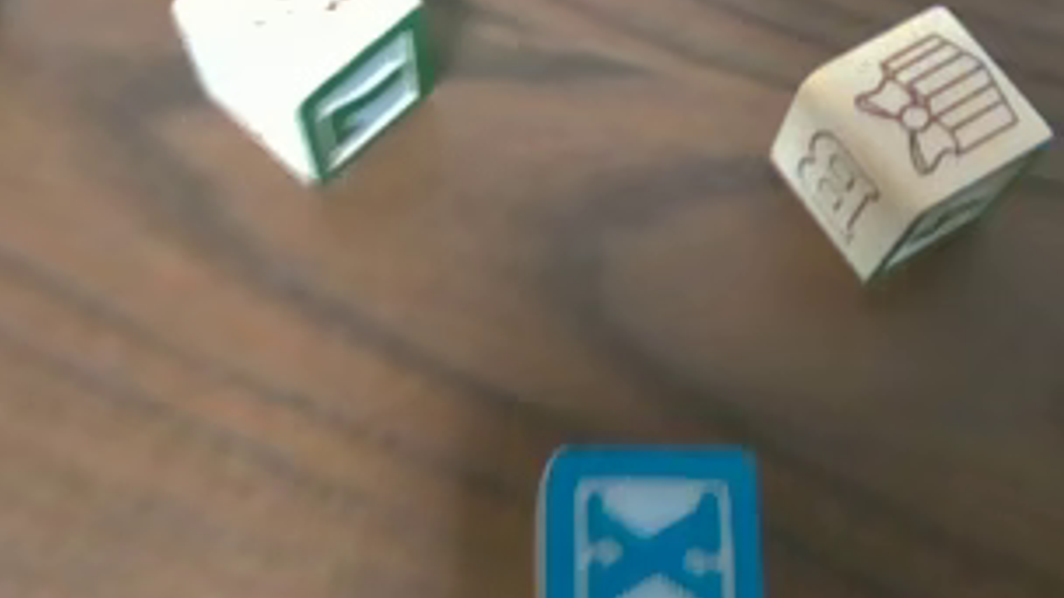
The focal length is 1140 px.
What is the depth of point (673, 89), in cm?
22.0
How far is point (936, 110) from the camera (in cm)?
18.6
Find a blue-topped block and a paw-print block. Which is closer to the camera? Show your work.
Blue-topped block: at (645, 564), depth ≈ 15.9 cm
Paw-print block: at (911, 134), depth ≈ 18.5 cm
Comparison: 15.9 < 18.5
Answer: blue-topped block
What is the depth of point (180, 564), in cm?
18.9
